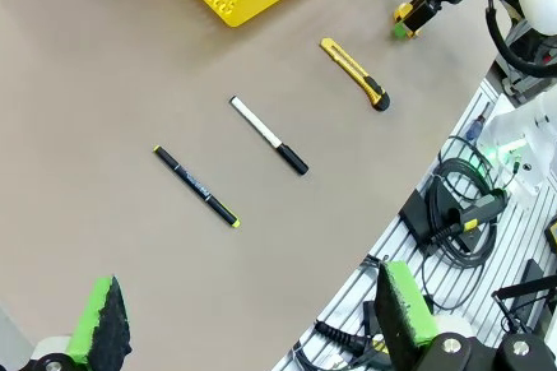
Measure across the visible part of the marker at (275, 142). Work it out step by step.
Physical size ≈ 13.7 cm
Edge pixels: (231, 98), (305, 172)
Size in the image = √((305 - 231)² + (172 - 98)²) = 105 px
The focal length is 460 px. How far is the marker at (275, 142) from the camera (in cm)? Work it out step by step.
Distance = focal length × physical size / size in the image = 460 × 13.7 / 105 = 60.0 cm
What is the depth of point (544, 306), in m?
0.83
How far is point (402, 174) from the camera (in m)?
0.66
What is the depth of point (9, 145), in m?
0.49
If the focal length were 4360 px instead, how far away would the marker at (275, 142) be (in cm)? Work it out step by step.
Distance = focal length × physical size / size in the image = 4360 × 13.7 / 105 = 568.9 cm
